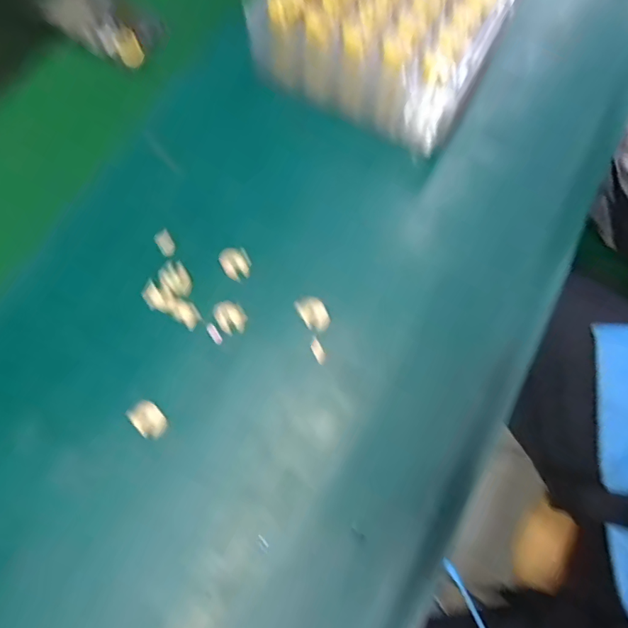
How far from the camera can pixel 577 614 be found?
41.9 cm

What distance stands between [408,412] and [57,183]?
33.4 centimetres

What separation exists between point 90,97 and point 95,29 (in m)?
0.09

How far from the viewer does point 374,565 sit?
285mm

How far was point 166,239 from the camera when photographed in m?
0.35

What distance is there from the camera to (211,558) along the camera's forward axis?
0.947 feet

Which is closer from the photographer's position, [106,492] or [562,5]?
[106,492]

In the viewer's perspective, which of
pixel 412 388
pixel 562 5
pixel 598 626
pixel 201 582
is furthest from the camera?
pixel 562 5

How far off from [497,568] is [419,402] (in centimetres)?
67.8

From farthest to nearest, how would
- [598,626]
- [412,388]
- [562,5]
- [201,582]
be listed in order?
1. [562,5]
2. [598,626]
3. [412,388]
4. [201,582]

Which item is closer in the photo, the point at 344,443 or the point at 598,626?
the point at 344,443

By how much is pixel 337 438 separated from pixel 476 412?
9.7 centimetres

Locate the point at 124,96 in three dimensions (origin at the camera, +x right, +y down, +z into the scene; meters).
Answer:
(-0.167, -0.191, 0.412)

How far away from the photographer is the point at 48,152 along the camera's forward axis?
384mm

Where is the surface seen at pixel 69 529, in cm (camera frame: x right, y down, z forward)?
(-15.6, 13.7, 29.8)

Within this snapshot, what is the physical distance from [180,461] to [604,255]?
1.649 feet

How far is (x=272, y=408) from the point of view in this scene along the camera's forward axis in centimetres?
31.5

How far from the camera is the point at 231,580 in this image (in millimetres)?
284

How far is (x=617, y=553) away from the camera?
1.366 feet

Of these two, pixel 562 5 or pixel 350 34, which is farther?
pixel 562 5

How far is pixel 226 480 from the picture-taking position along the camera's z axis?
30.3 cm

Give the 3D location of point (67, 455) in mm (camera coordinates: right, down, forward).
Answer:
(-165, 95, 314)

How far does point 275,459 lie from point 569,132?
0.36m
